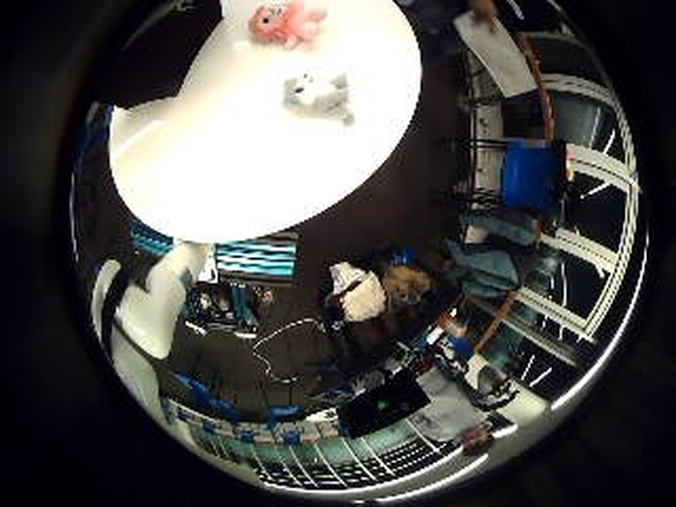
Operator: I'm checking: the spot at [315, 328] further than 80 in from the camera? (yes/no)
Robot: no
Operator: The spot at [296, 239] to the spot at [336, 216], how far?
Robot: 28.7 in
Operator: If I'm looking through this camera, how far away is the spot at [448, 98]?
Robot: 54.1 in
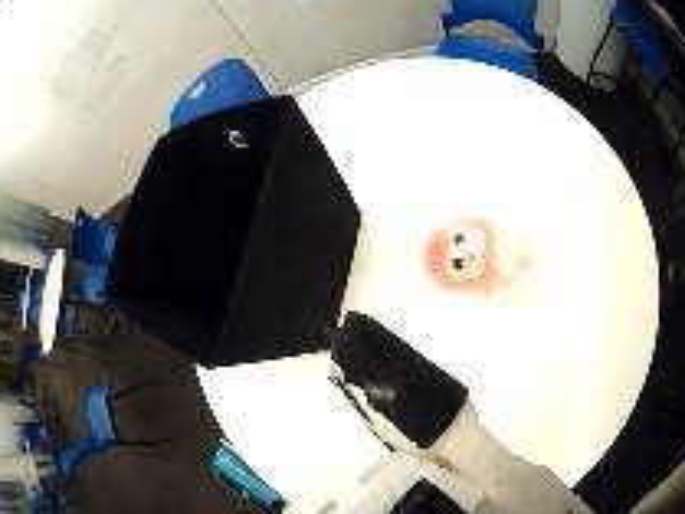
Operator: I'm checking: the spot at [273, 168] further than 4.5 in from the camera? (yes/no)
Robot: yes
Operator: The spot at [116, 198] to the spot at [142, 430], how far?
Robot: 124.5 in
Operator: If I'm looking through this camera, how far away is the spot at [335, 410]?
Robot: 15.2 in
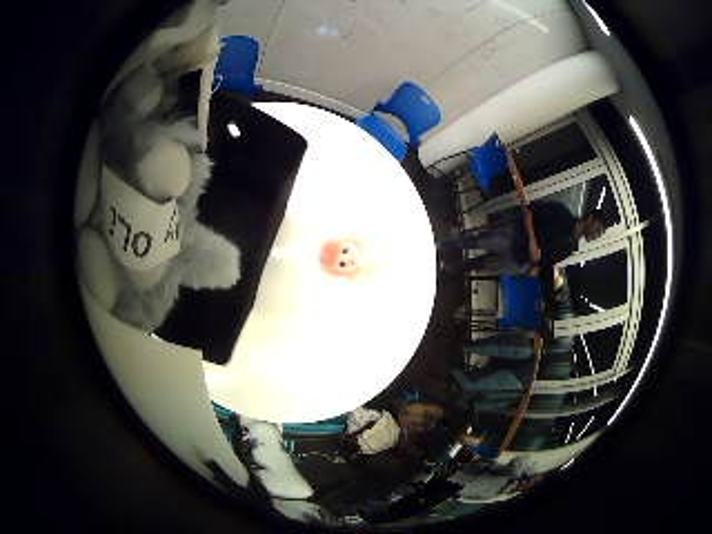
Operator: I'm checking: the spot at [401, 366] further than 9 in from the camera? (yes/no)
Robot: yes
Operator: The spot at [325, 81] to the spot at [506, 290], how far?
Robot: 104.0 in
Operator: If I'm looking through this camera, how far away is the spot at [297, 256]?
Robot: 16.1 in
